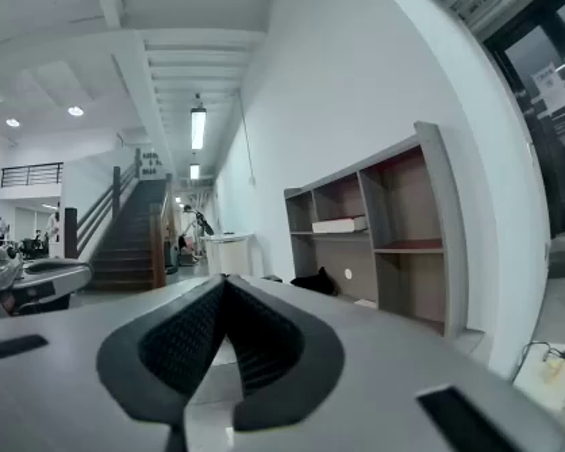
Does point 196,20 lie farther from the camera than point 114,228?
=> No.
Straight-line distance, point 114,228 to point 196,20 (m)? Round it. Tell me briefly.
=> Straight-line distance, point 114,228 to point 196,20: 4.2 meters.
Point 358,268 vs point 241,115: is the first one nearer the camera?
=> Yes.
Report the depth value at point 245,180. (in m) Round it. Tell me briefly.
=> The estimated depth of point 245,180 from the camera is 2.7 meters.
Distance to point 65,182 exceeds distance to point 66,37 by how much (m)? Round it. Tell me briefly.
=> Point 65,182 is farther from the camera than point 66,37 by 1.6 meters.
